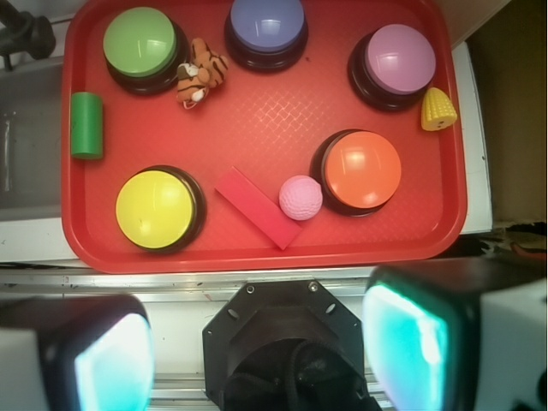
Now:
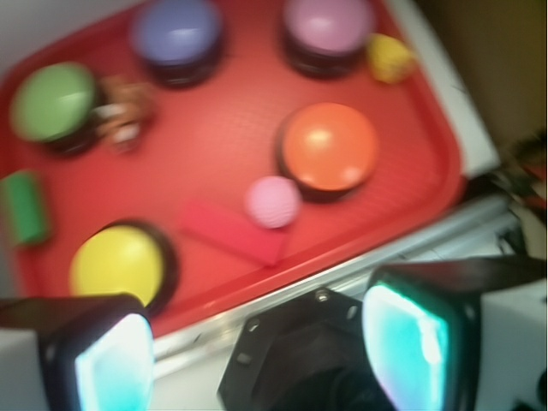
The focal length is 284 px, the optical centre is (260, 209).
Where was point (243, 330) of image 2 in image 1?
[240, 291]
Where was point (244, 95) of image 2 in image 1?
[305, 98]
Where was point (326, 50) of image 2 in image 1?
[389, 87]
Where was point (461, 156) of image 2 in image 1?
[465, 217]
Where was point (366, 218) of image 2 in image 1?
[369, 238]
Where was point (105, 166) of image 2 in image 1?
[167, 115]
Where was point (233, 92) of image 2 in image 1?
[297, 91]
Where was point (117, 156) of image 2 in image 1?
[180, 110]
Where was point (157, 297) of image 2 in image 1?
[179, 241]
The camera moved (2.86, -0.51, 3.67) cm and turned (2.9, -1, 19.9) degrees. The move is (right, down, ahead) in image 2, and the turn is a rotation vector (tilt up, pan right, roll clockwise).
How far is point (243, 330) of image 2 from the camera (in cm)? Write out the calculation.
Match in image 1: (240, 291)
Lens distortion: small
Corrected for the turn = (240, 291) rotated by (-2.9, 1, -19.9) degrees = (277, 308)
Disparity in x = 277 - 243 = 34 px
Pixels from centre = 277 - 260 = 17 px
Depth = (focal length * move right - pixels from centre * move ahead) / disparity = (284 * 2.86 - 17 * 3.67) / 34 = (812.24 - 62.39) / 34 = 749.85 / 34 = 22.1 cm
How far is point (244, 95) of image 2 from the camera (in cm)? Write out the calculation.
Match in image 1: (305, 98)
Lens distortion: small
Corrected for the turn = (305, 98) rotated by (-2.9, 1, -19.9) degrees = (272, 105)
Disparity in x = 272 - 244 = 28 px
Pixels from centre = 272 - 260 = 12 px
Depth = (focal length * move right - pixels from centre * move ahead) / disparity = (284 * 2.86 - 12 * 3.67) / 28 = (812.24 - 44.04) / 28 = 768.2 / 28 = 27.4 cm
